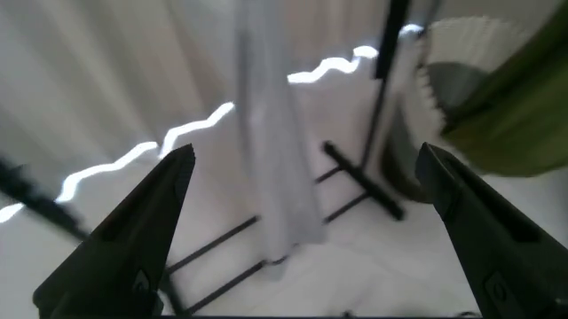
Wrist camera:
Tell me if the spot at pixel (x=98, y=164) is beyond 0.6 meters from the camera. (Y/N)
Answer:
Y
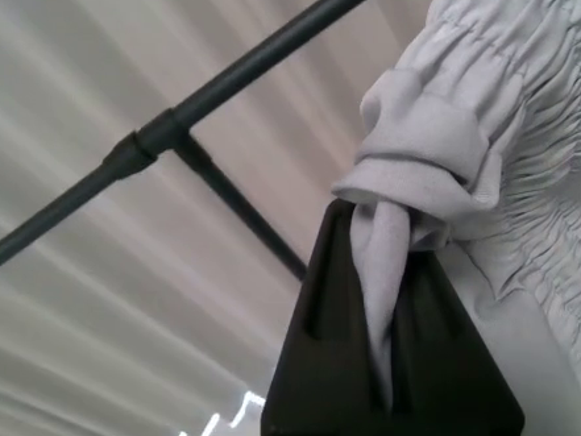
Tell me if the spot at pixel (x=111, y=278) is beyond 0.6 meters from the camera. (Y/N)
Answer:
Y
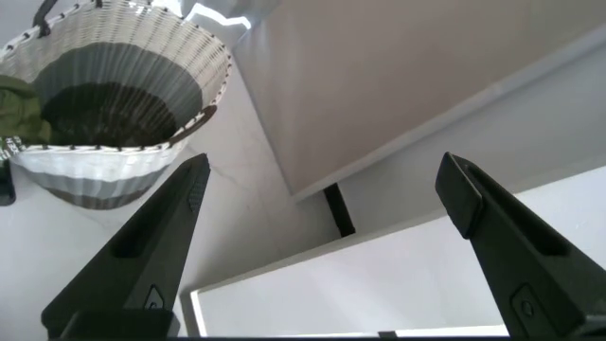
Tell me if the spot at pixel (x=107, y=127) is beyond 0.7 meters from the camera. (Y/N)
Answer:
Y
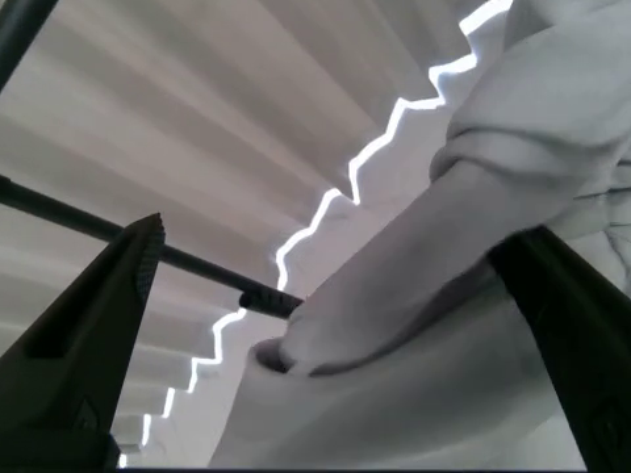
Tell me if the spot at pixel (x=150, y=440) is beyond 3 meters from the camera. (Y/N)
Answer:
N
